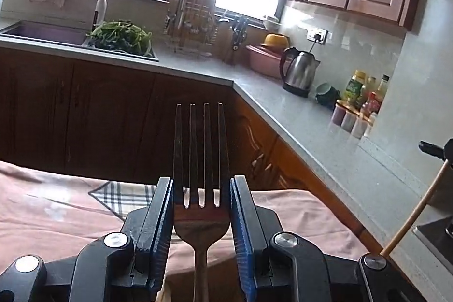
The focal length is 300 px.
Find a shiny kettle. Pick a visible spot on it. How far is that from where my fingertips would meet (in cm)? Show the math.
Where the fingertips would meet: pixel (198, 186), depth ≈ 13.1 cm
Shiny kettle: pixel (298, 78), depth ≈ 145.2 cm
Ahead = object depth - fingertip depth = 145.2 - 13.1 = 132.1 cm
Right of the fingertips ≈ 50.3 cm
Down from the fingertips ≈ -18.8 cm
Distance = √(ahead² + right² + down²) = √(132.1² + 50.3² + (-18.8)²) = 142.6 cm
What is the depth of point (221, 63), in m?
1.68
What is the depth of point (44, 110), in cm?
118.8
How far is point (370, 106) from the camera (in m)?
1.08
